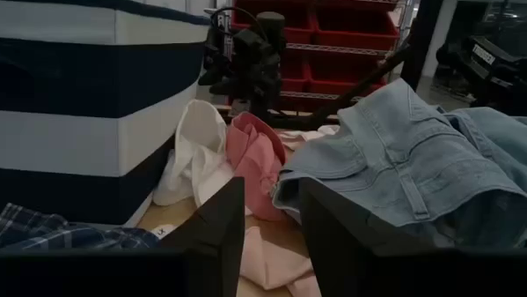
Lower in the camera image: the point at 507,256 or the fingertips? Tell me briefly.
The point at 507,256 is lower in the camera image.
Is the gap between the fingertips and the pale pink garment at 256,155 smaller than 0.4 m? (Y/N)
Y
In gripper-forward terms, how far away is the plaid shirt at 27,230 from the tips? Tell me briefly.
Something like 0.142 m.
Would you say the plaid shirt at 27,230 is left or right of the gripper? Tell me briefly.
My answer: left.
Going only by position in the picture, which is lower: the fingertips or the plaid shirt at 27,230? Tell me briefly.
The plaid shirt at 27,230 is lower in the picture.
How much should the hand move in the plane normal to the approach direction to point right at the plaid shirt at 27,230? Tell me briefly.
Shift 0.235 m to the left and 0.128 m down.
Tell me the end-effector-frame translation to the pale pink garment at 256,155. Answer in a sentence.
You'd move 0.001 m to the right, 0.100 m down and 0.272 m forward.
